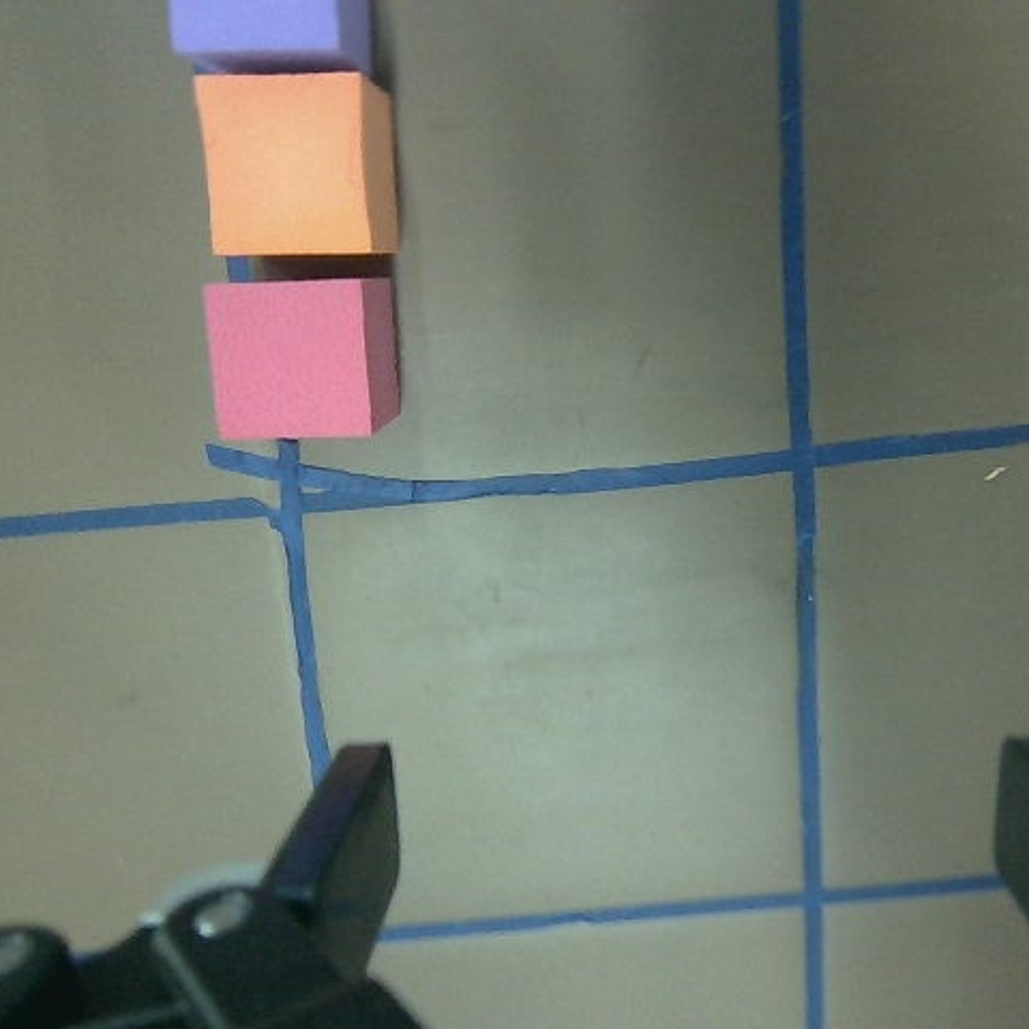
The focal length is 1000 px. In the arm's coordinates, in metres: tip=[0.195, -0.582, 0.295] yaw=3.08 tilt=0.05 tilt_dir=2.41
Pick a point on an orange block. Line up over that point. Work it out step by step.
Orange block: at (299, 144)
Spot straight below the gripper: (636, 440)
Offset right in the image ~ -0.123 m
Offset up in the image ~ 0.121 m
Image right, in the arm's axes = (cos(yaw), sin(yaw)) = (cos(3.08), sin(3.08)) = (-0.998, 0.062)
Image up, in the arm's axes = (-sin(yaw), cos(yaw)) = (-0.062, -0.998)
Move = offset right * image right + offset up * image up = -0.123 * (-0.998, 0.062) + 0.121 * (-0.062, -0.998) = (0.115, -0.128) m
New position = tip + move = (0.195, -0.582) + (0.115, -0.128) = (0.310, -0.710) m
Distance to move = sqrt(0.115**2 + (-0.128)**2) = 0.172 m
Lined up to begin with (within 0.02 m)? 0.172 >= 0.02, so no
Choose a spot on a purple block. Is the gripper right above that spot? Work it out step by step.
Purple block: at (251, 37)
Spot straight below the gripper: (636, 440)
Offset right in the image ~ -0.132 m
Offset up in the image ~ 0.154 m
Image right, in the arm's axes = (cos(yaw), sin(yaw)) = (cos(3.08), sin(3.08)) = (-0.998, 0.062)
Image up, in the arm's axes = (-sin(yaw), cos(yaw)) = (-0.062, -0.998)
Move = offset right * image right + offset up * image up = -0.132 * (-0.998, 0.062) + 0.154 * (-0.062, -0.998) = (0.122, -0.162) m
New position = tip + move = (0.195, -0.582) + (0.122, -0.162) = (0.317, -0.744) m
Distance to move = sqrt(0.122**2 + (-0.162)**2) = 0.203 m
Lined up (within 0.02 m)? 0.203 >= 0.02, so no
